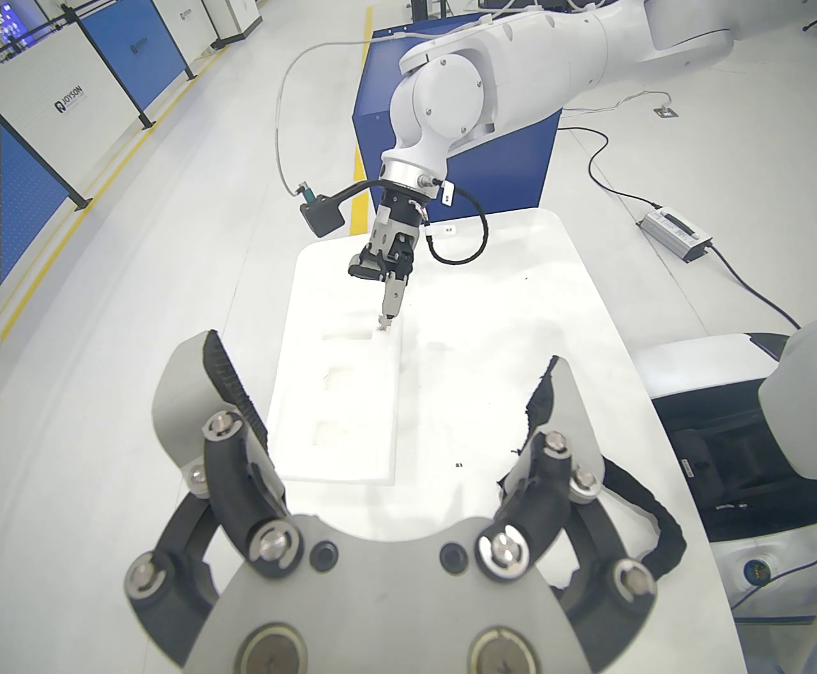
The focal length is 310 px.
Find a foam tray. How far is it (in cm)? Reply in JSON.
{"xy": [337, 407], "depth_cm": 47.7}
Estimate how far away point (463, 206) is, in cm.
73.5
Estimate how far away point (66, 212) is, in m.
2.415
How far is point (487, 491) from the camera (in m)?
0.409
